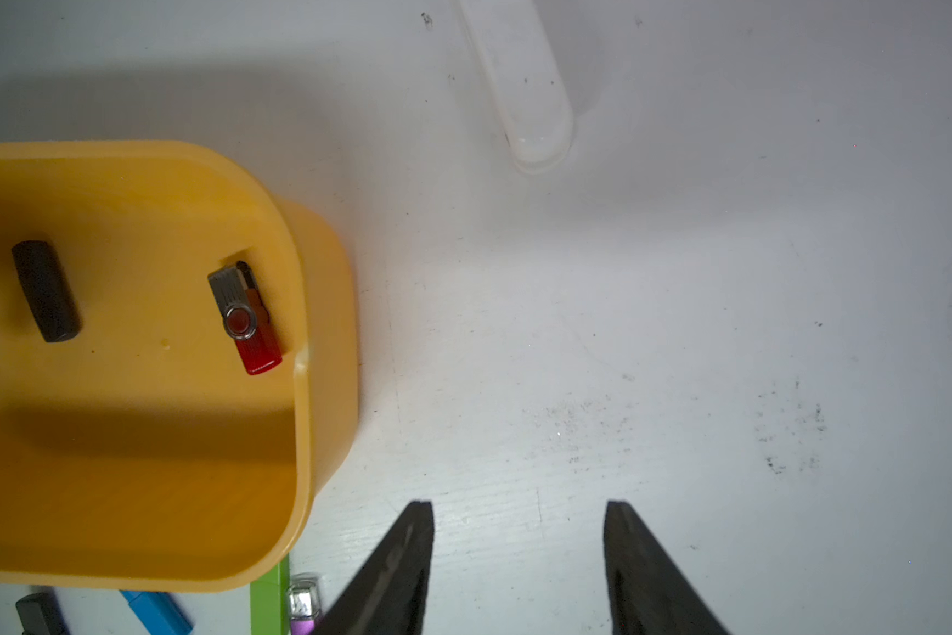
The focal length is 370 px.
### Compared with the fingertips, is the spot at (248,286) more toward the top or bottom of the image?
top

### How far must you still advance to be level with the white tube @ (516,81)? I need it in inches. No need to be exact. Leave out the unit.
4

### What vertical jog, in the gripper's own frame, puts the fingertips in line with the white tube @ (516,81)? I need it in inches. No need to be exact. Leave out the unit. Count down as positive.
-4

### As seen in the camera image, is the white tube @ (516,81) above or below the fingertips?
above

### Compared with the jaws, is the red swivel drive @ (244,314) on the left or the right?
left

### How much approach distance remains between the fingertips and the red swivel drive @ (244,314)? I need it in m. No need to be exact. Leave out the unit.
0.10

